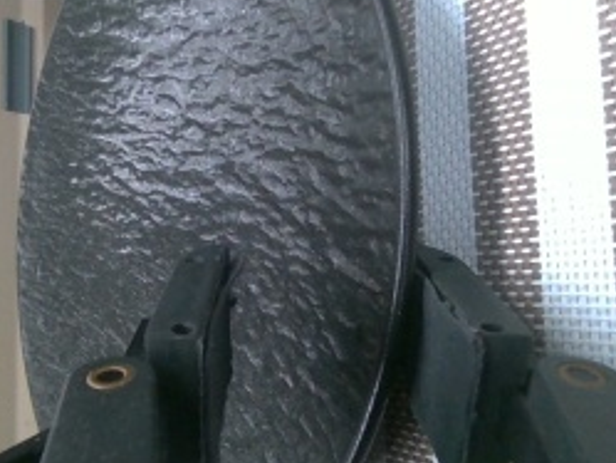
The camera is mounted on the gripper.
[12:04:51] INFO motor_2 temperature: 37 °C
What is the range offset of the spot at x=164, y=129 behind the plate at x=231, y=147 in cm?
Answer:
3.4 cm
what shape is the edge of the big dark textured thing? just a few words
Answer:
curved and rounded
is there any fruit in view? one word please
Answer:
no
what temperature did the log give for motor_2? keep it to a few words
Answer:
37 °C
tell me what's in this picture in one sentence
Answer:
a close-up of a shiny black textured plate with a curved rim, on a striped woven surface, with dark gripper fingers at the bottom.
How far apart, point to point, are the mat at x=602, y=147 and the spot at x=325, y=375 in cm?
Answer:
6.3 cm
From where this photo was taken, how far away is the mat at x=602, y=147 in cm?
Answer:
8.9 cm
